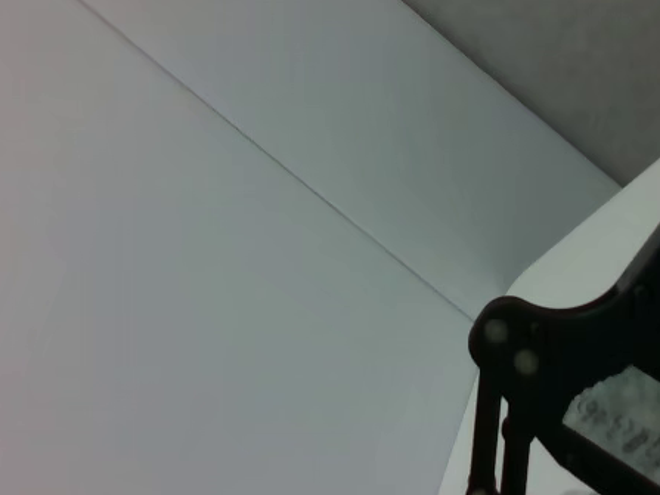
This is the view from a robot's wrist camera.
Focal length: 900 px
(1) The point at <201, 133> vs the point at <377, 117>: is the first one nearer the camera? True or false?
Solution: True
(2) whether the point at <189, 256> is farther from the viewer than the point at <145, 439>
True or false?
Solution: True
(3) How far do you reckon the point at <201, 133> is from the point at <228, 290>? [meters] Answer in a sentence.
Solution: My estimate is 0.123m.
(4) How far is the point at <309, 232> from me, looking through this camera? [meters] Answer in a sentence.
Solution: The camera is 0.644m from the point at <309, 232>.
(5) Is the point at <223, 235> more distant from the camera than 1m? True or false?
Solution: False
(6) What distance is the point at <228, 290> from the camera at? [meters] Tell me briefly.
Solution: Depth: 0.583m.
